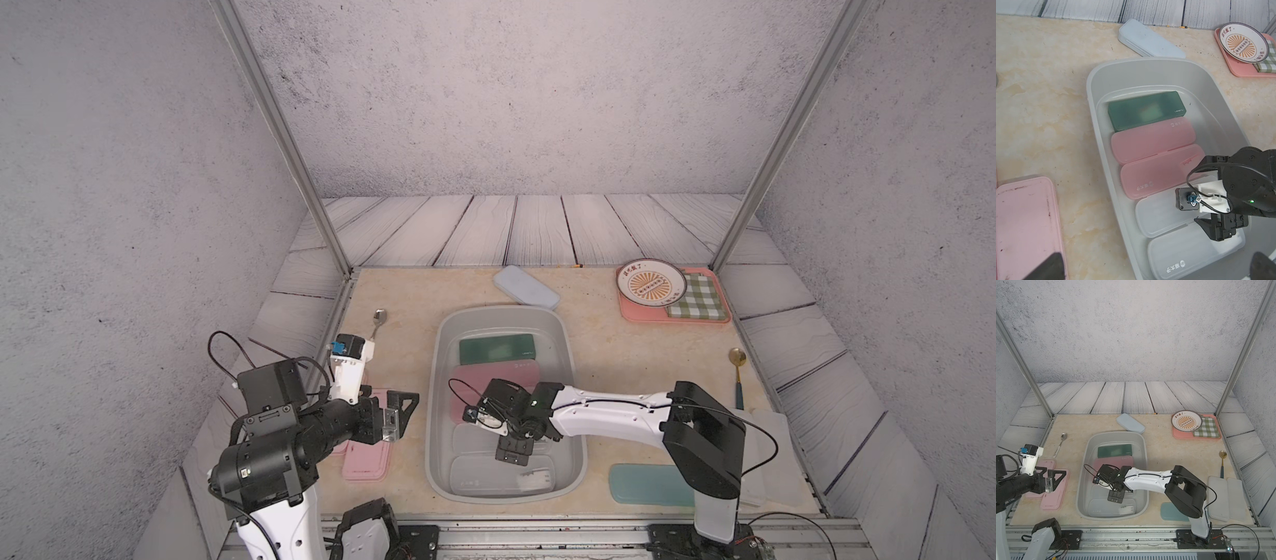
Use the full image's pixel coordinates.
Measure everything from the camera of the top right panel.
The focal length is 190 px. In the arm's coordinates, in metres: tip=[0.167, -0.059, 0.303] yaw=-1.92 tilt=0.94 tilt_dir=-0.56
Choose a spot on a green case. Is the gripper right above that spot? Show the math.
Green case: at (1146, 112)
Going straight down, the gripper lands at: (1108, 249)
Gap right in the picture ≈ 0.063 m
Gap up in the picture ≈ 0.273 m
Picture right, in the arm's axes = (cos(yaw), sin(yaw)) = (cos(-1.92), sin(-1.92)) = (-0.342, -0.940)
Picture up, in the arm's axes = (-sin(yaw), cos(yaw)) = (0.940, -0.342)
Move = gap right × picture right + gap up × picture up = 0.063 × (-0.342, -0.940) + 0.273 × (0.940, -0.342) = (0.235, -0.153) m
Goal = tip + move = (0.167, -0.059) + (0.235, -0.153) = (0.402, -0.212) m
Distance to move = √(0.235² + (-0.153)²) = 0.280 m
Lined up (within 0.02 m)? 0.280 ≥ 0.02, so no
